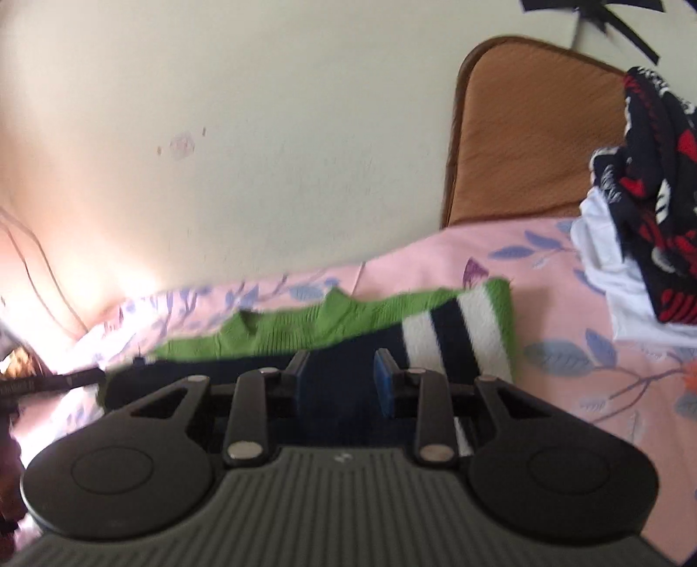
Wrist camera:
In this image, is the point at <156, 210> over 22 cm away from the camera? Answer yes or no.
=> yes
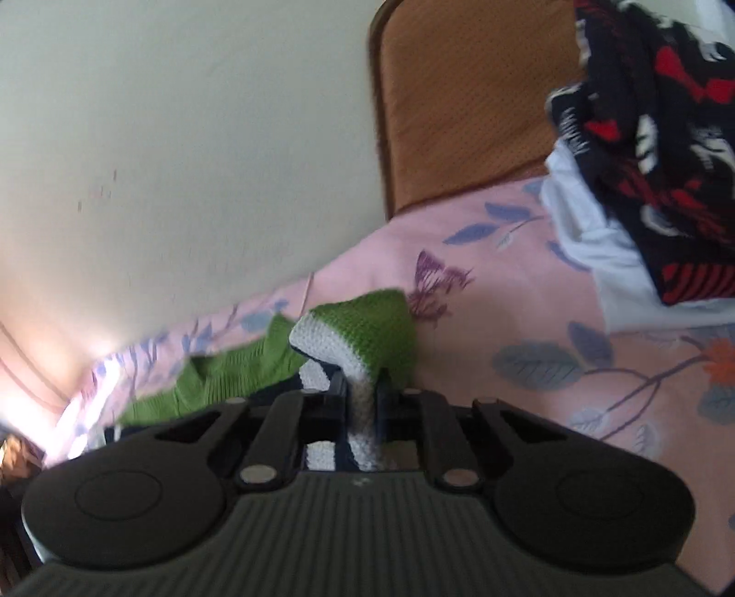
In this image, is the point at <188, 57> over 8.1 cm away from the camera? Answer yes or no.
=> yes
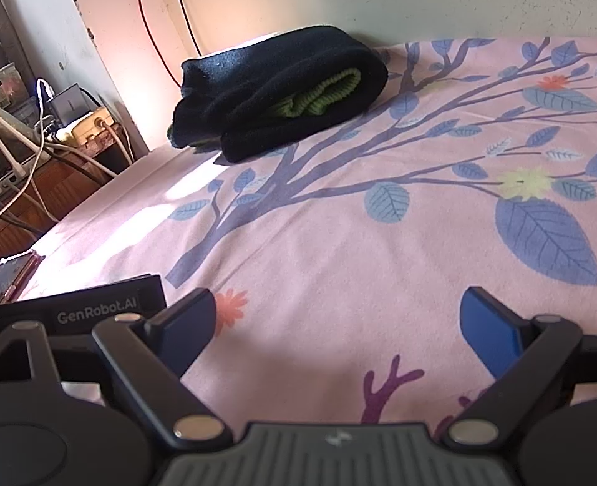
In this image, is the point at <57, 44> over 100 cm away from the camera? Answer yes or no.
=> no
